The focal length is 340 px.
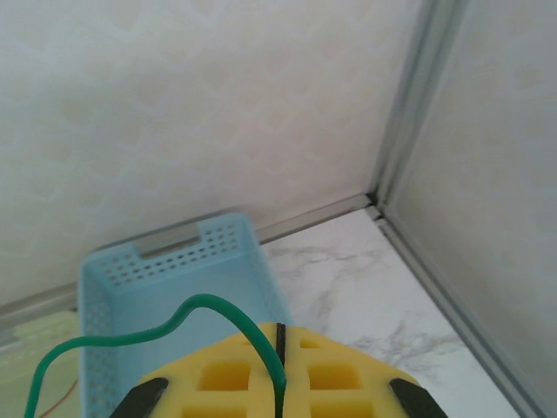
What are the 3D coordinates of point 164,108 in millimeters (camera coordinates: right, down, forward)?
(-110, -99, 330)

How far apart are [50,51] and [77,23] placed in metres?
0.030

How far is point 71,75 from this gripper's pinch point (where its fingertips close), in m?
0.285

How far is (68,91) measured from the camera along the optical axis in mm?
282

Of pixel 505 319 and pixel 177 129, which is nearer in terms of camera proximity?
pixel 177 129

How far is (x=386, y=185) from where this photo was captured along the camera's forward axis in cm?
56.7

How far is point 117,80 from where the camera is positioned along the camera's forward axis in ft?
0.958

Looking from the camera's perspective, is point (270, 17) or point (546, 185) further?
point (546, 185)

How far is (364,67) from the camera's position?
0.397 m

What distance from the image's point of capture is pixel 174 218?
453mm

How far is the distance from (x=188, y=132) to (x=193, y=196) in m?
0.100

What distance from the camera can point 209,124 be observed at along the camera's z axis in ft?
1.201

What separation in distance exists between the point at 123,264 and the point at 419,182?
1.418 ft

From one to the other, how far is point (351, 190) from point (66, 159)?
41.6cm

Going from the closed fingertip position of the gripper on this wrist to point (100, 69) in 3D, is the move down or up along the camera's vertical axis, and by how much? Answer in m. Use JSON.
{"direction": "up", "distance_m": 0.152}

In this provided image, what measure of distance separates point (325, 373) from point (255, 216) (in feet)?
1.494

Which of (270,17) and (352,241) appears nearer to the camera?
(270,17)

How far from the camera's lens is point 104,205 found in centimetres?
38.9

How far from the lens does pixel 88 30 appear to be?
25.6cm

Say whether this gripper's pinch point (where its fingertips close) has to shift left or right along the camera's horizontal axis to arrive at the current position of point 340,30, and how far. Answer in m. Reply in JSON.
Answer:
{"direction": "right", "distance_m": 0.063}

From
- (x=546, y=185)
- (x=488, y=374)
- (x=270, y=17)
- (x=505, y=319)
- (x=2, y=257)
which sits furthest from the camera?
(x=505, y=319)

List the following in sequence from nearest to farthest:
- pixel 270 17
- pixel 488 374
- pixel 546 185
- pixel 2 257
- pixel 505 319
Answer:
pixel 270 17 → pixel 546 185 → pixel 2 257 → pixel 488 374 → pixel 505 319

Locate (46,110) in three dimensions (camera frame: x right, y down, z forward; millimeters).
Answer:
(-194, -85, 285)

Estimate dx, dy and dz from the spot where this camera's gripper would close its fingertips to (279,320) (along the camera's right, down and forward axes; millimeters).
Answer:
(1, 90, 301)

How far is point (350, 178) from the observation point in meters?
0.557

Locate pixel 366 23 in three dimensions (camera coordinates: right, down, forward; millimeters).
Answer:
(92, -196, 355)

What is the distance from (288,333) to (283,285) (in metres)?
0.399
